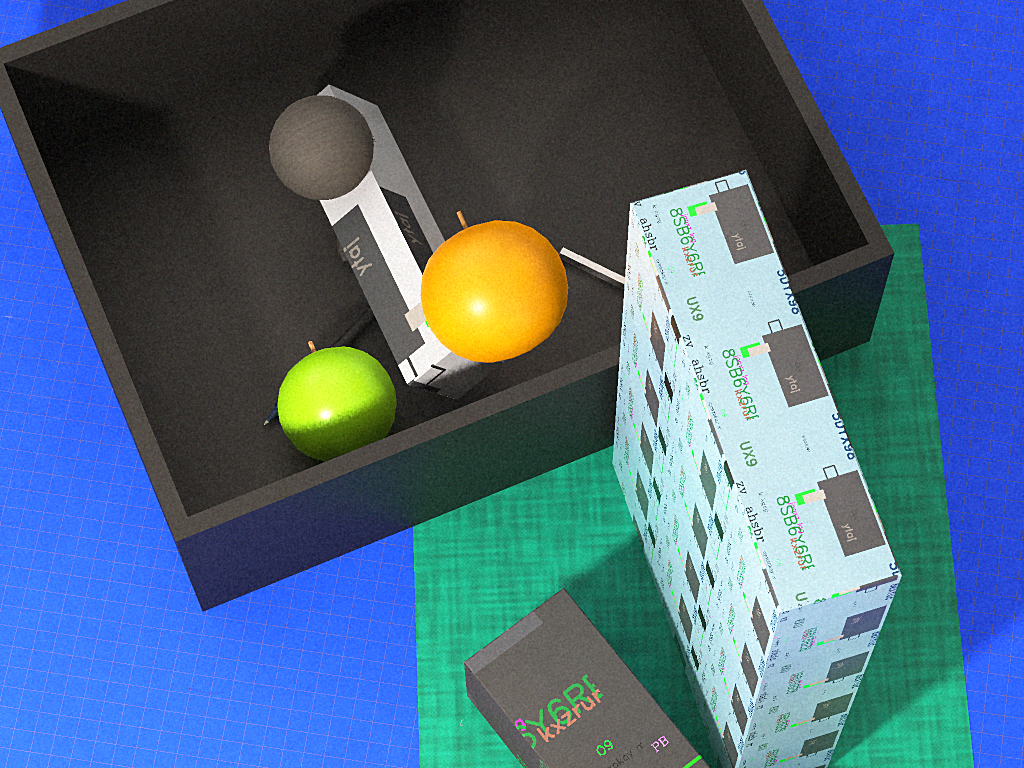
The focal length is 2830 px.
Query: please estimate depth for the ball seen at (321, 147)
Use m. Tell me briefly.
Result: It's about 1.51 m away.
Query: Need to know if the box seen at (744, 481) is further from the camera than pixel (458, 502).
Result: no
Query: Tell me the distance from the viewpoint to pixel (586, 4). Use m. Tell me briefly.
Result: I'd estimate 1.66 m.
Query: nearer the camera? pixel (721, 301) or pixel (719, 698)
Tell me briefly.
Result: The nearer one is pixel (721, 301).
Query: Depth of pixel (710, 536) from the viewer (m)? Tell me briefly.
Result: I'd estimate 1.30 m.
Query: The ball seen at (321, 147) is how far from the box seen at (744, 481) (m)? Tell me briefly.
Result: Around 0.41 m.
Query: How far off is pixel (752, 234) from whoever took this picture (m)? Tell me briefly.
Result: Its depth is about 1.24 m.
Query: Let me know the depth of pixel (721, 646). Use m. Tell me briefly.
Result: The depth is 1.36 m.
